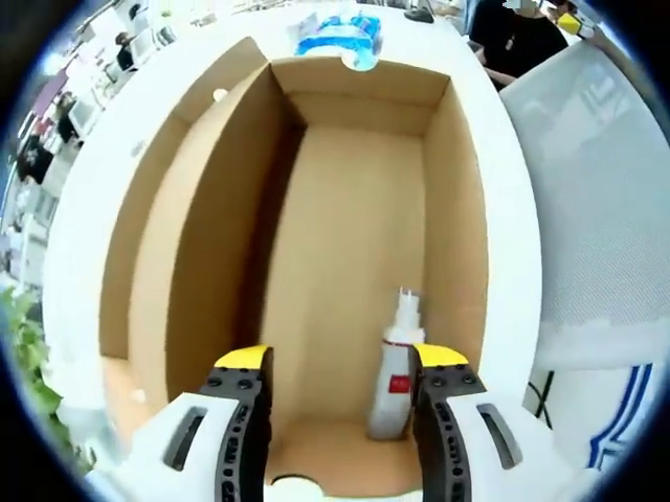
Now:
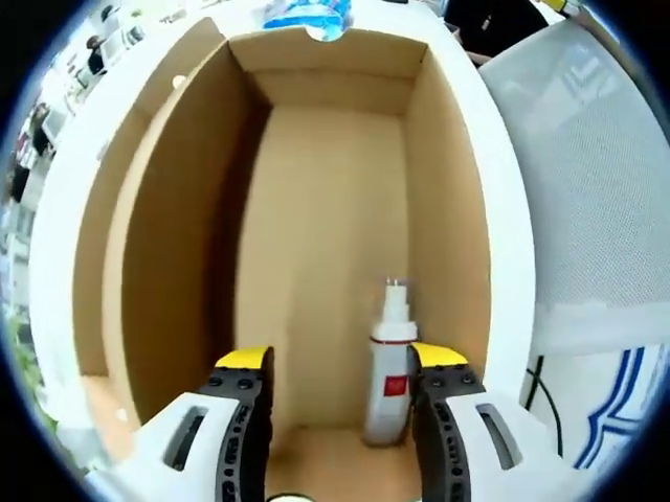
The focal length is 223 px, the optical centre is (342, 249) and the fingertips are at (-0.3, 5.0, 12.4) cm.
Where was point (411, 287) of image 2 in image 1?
[424, 298]
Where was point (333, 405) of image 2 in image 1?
[342, 400]
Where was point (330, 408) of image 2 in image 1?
[339, 402]
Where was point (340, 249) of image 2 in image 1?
[362, 260]
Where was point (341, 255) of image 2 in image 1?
[362, 265]
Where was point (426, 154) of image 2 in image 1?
[442, 177]
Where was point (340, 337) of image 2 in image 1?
[355, 338]
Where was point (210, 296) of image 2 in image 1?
[242, 295]
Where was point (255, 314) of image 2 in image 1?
[281, 313]
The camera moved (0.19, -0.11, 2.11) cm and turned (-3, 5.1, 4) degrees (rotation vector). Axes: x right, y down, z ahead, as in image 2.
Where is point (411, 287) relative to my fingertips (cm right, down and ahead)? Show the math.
In image 1: (424, 298)
Lens distortion: small
Without the rotation = (424, 298) rotated by (3, -5.1, -4) degrees = (404, 280)
Parallax in x = 404 - 411 = -7 px, too small to triangulate
Depth by eye ≈ 15.0 cm
Right of the camera ≈ 4.9 cm
Down from the camera ≈ 2.7 cm
Offset = (right, down, depth) - fingertips = (4.9, 2.7, 15.0) - (-0.3, 5.0, 12.4) = (5.2, -2.3, 2.6) cm
Between the fingers? no
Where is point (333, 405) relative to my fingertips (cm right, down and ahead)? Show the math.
In image 1: (342, 400)
Lens distortion: large, but it mostly cancels out here
Without the rotation = (342, 400) rotated by (3, -5.1, -4) degrees = (332, 384)
Parallax in y = 384 - 405 = -21 px
Pixels from centre = 384 - 249 = 135 px
Depth = (focal length × move down - pixels from centre × move ahead) / parallax = (223 × (-0.11) - 135 × 2.11) / (-21) = (-24.53 - 284.85) / (-21) = -309.38 / (-21) = 14.7 cm
Right of the camera ≈ -0.7 cm
Down from the camera ≈ 12.6 cm
Offset = (right, down, depth) - fingertips = (-0.7, 12.6, 14.7) - (-0.3, 5.0, 12.4) = (-0.4, 7.6, 2.3) cm
Between the fingers? no
